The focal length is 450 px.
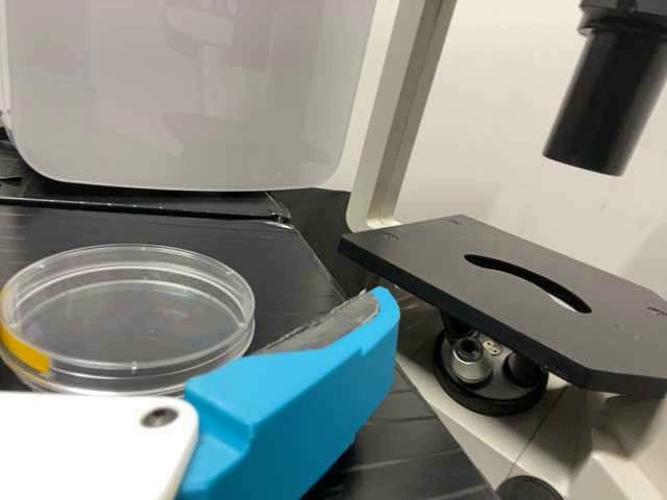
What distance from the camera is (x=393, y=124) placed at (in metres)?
0.264

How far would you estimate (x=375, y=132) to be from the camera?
27.0cm

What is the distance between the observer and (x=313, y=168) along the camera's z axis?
0.309 metres

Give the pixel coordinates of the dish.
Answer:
(125, 313)

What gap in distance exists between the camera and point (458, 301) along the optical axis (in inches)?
7.14

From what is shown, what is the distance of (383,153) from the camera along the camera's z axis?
0.872ft

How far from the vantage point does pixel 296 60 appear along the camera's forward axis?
0.910ft

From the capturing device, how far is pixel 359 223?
0.273 m

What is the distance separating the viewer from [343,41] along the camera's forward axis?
289 millimetres
